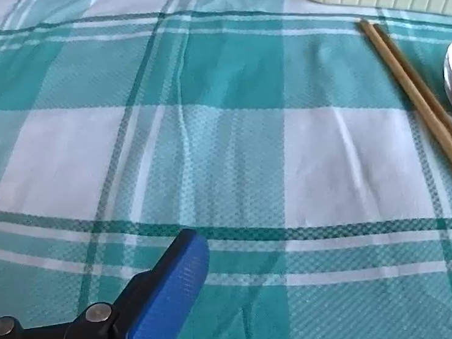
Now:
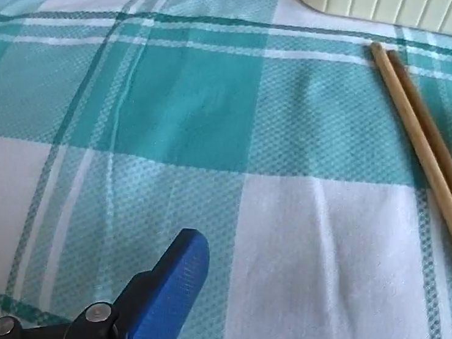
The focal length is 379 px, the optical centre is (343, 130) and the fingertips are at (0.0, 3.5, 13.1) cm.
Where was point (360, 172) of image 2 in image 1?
[366, 102]
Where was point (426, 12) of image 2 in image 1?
out of view
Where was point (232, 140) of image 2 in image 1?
[271, 89]
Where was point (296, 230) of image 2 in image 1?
[327, 140]
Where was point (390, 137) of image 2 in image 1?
[383, 80]
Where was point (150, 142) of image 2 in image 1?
[209, 96]
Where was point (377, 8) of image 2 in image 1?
out of view
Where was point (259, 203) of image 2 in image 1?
[297, 126]
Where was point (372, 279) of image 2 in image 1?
[385, 166]
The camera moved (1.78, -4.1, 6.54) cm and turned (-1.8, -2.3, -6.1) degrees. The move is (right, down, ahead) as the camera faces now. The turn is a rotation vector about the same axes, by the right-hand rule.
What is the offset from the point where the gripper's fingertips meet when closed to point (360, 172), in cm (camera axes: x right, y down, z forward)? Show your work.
Match in image 1: (366, 102)
Lens distortion: small
Without the rotation = (366, 102) rotated by (1.8, 2.3, 6.1) degrees = (385, 93)
Disparity in y = 93 - 172 = -79 px
Pixels from centre = 93 - 130 = -37 px
Depth = (focal length * move down - pixels from centre * move ahead) / disparity = (379 * (-4.1) - (-37) * 6.54) / (-79) = (-1553.9 - (-241.98)) / (-79) = -1311.92 / (-79) = 16.6 cm
Right of the camera = (x - centre x) * depth / focal length = (360 - 343) * 16.6 / 379 = 0.7 cm
Down from the camera = (y - centre y) * depth / focal length = (172 - 130) * 16.6 / 379 = 1.8 cm
Offset = (right, down, depth) - fingertips = (0.7, 1.8, 16.6) - (0.0, 3.5, 13.1) = (0.7, -1.7, 3.5) cm
Between the fingers? no
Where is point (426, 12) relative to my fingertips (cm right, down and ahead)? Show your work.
Match in image 1: out of view, so can't triangulate
Depth by eye ~ 22.2 cm
Right of the camera ~ 5.1 cm
Down from the camera ~ -7.3 cm
Offset = (right, down, depth) - fingertips = (5.1, -7.3, 22.2) - (0.0, 3.5, 13.1) = (5.1, -10.8, 9.1) cm
Between the fingers? no
